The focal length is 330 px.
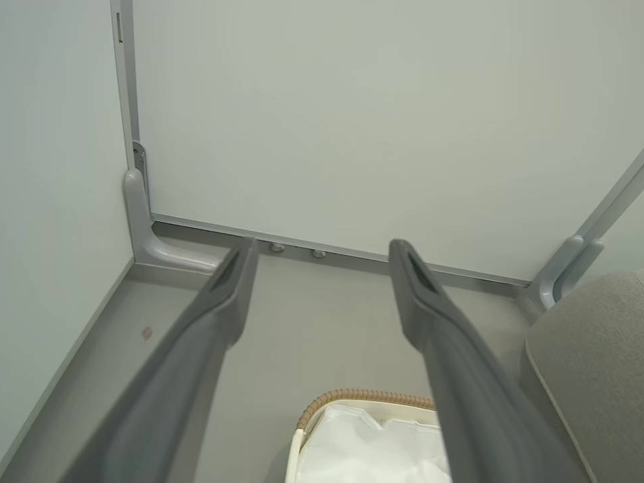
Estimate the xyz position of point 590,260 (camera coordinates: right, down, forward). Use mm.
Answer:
(665, 47, 803)

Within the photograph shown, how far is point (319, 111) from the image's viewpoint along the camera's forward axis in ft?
1.876

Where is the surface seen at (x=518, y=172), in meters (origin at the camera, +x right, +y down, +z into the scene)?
(0.401, -0.140, 0.660)

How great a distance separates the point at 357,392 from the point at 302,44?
519 millimetres

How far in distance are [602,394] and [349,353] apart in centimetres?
39.2

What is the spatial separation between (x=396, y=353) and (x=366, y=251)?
23.4 cm

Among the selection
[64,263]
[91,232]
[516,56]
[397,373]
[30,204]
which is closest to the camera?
[30,204]

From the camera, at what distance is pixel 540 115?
0.589 metres

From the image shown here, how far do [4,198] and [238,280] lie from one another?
324mm

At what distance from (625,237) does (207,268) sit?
961 mm

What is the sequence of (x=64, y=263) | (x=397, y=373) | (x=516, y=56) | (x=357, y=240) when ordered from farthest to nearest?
(x=357, y=240)
(x=397, y=373)
(x=516, y=56)
(x=64, y=263)

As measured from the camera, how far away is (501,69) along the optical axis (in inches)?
21.12

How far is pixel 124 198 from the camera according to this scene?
1.673 ft

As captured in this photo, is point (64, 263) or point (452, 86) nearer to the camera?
point (64, 263)

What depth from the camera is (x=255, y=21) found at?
1.575ft

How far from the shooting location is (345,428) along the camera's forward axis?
0.431 m

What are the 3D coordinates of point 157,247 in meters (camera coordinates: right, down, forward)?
(-0.300, 0.011, 0.589)

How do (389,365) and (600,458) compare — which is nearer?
(600,458)

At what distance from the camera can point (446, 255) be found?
0.797 m

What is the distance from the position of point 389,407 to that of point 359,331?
260mm

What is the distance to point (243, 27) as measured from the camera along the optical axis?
48.5 centimetres

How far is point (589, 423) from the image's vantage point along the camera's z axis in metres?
0.465

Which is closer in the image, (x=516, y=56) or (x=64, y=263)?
(x=64, y=263)
